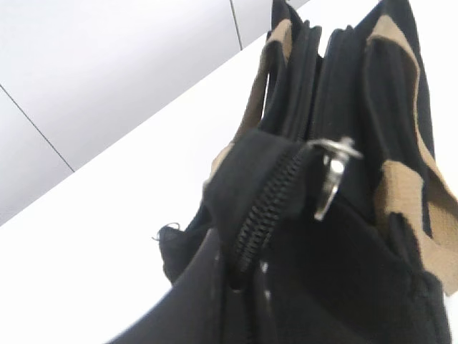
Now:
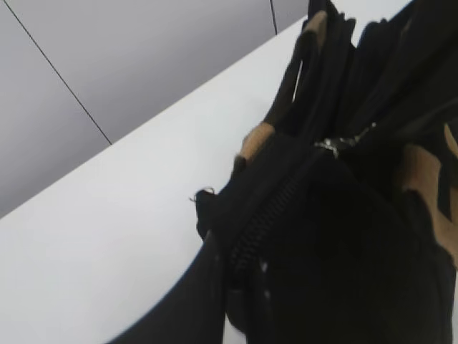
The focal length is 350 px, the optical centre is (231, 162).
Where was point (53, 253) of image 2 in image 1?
out of view
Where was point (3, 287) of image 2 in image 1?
out of view
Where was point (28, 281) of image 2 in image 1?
out of view
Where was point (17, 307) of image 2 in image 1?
out of view
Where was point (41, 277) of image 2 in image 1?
out of view
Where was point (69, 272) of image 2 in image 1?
out of view
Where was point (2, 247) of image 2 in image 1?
out of view
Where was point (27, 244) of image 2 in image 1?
out of view
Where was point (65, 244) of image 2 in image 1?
out of view
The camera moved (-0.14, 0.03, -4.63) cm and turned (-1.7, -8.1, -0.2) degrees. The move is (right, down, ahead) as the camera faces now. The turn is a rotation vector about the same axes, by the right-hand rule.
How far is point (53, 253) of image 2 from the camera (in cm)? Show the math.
In image 1: out of view, so can't triangulate
Estimated depth ~ 36.3 cm
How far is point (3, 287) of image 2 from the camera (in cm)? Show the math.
In image 1: out of view, so can't triangulate
Estimated depth ~ 36.0 cm
